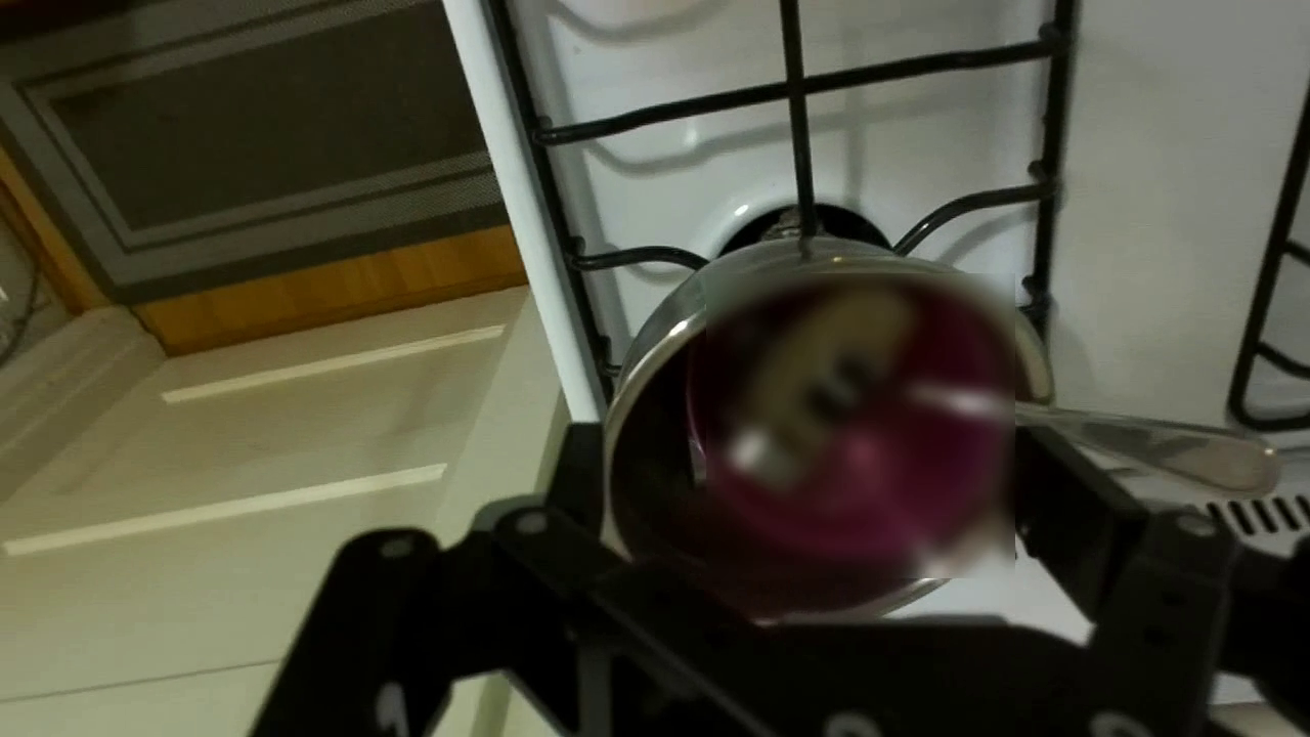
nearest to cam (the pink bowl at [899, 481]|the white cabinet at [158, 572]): pink bowl
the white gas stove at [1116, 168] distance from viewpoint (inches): 13.3
